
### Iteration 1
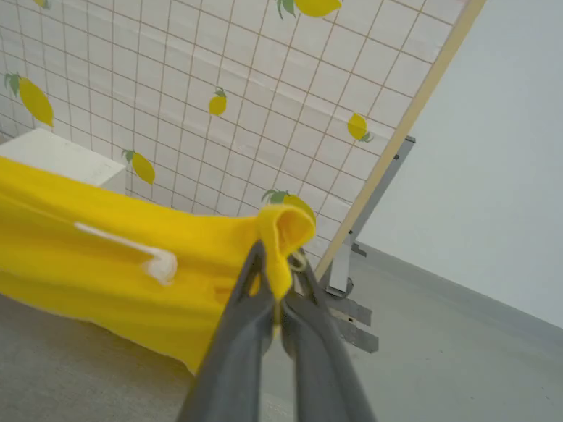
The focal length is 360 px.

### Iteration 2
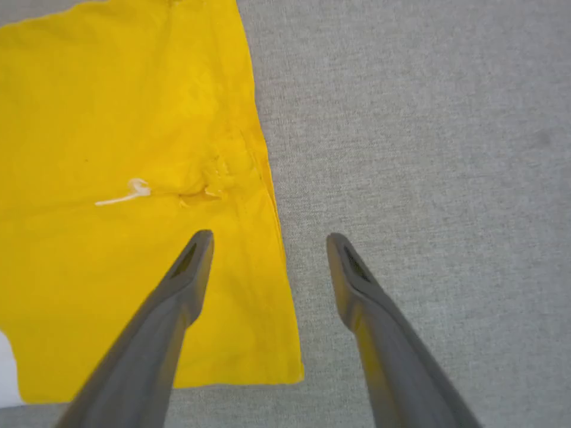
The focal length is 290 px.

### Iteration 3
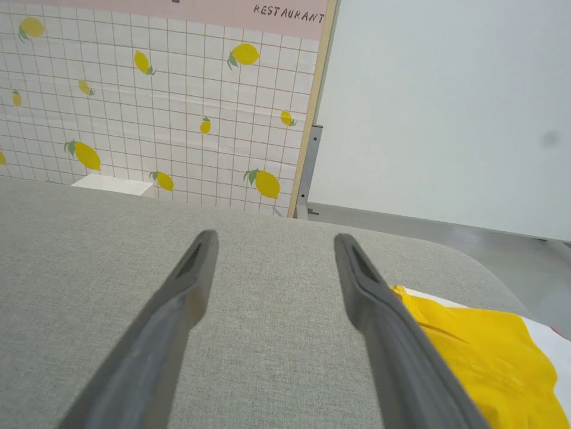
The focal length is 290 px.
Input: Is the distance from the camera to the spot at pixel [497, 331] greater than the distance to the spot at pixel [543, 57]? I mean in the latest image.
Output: No
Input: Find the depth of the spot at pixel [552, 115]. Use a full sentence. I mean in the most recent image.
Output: The camera is separated from the spot at pixel [552, 115] by 971 millimetres.
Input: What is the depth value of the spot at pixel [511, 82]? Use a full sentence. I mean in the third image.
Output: From where the picture was taken, the spot at pixel [511, 82] is about 927 millimetres away.
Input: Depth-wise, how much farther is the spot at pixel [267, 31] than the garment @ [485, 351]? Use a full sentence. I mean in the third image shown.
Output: The distance from the camera to the spot at pixel [267, 31] minus the distance to the garment @ [485, 351] comes out to 502 millimetres.
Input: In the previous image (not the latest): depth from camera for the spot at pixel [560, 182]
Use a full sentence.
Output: The spot at pixel [560, 182] lies at roughly 160 millimetres from the camera.
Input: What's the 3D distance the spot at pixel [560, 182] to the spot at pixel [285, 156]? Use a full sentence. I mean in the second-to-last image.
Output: In the real scene, the spot at pixel [560, 182] and the spot at pixel [285, 156] are separated by 143 millimetres, point to point.
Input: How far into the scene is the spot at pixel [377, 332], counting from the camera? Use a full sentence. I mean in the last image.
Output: The camera sees the spot at pixel [377, 332] at a depth of 73 millimetres.
